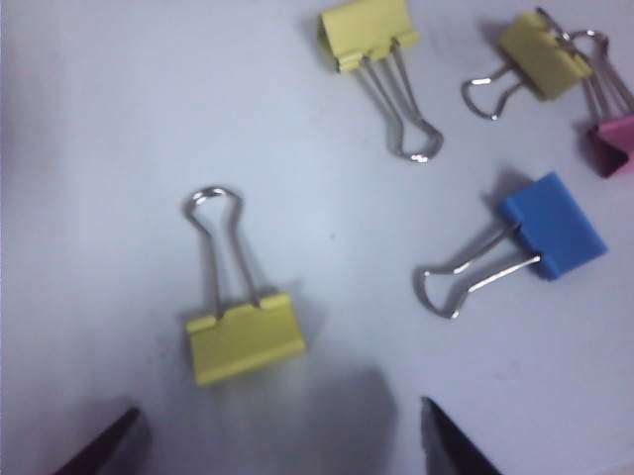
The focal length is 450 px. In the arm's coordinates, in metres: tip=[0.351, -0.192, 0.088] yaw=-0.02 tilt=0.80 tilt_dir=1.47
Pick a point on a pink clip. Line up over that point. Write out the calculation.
Pink clip: pixel (613, 143)
Going straight down, the gripper lands at: (281, 414)
Offset right in the image ≈ 0.088 m
Offset up in the image ≈ 0.072 m
Image right, in the arm's axes = (cos(yaw), sin(yaw)) = (cos(-0.02), sin(-0.02)) = (1.000, -0.020)
Image up, in the arm's axes = (-sin(yaw), cos(yaw)) = (0.020, 1.000)
Move = offset right × image right + offset up × image up = 0.088 × (1.000, -0.020) + 0.072 × (0.020, 1.000) = (0.089, 0.070) m
New position = tip + move = (0.351, -0.192) + (0.089, 0.070) = (0.440, -0.122) m
Distance to move = √(0.089² + 0.070²) = 0.113 m
Lined up to begin with (within 0.02 m)? 0.113 ≥ 0.02, so no
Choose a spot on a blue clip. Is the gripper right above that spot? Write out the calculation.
Blue clip: pixel (552, 238)
Going straight down, the gripper lands at: (281, 414)
Offset right in the image ≈ 0.067 m
Offset up in the image ≈ 0.043 m
Image right, in the arm's axes = (cos(yaw), sin(yaw)) = (cos(-0.02), sin(-0.02)) = (1.000, -0.020)
Image up, in the arm's axes = (-sin(yaw), cos(yaw)) = (0.020, 1.000)
Move = offset right × image right + offset up × image up = 0.067 × (1.000, -0.020) + 0.043 × (0.020, 1.000) = (0.068, 0.042) m
New position = tip + move = (0.351, -0.192) + (0.068, 0.042) = (0.419, -0.150) m
Distance to move = √(0.068² + 0.042²) = 0.080 m
Lined up (within 0.02 m)? 0.080 ≥ 0.02, so no
